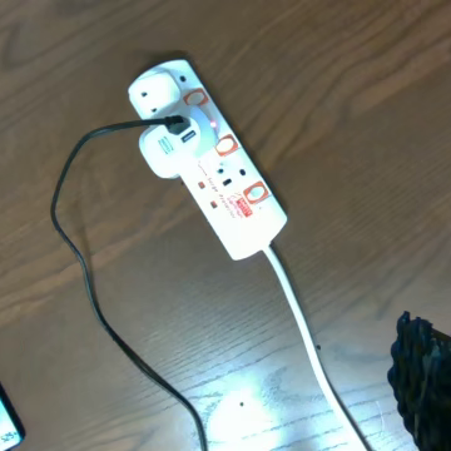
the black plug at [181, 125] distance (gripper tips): 29.1cm
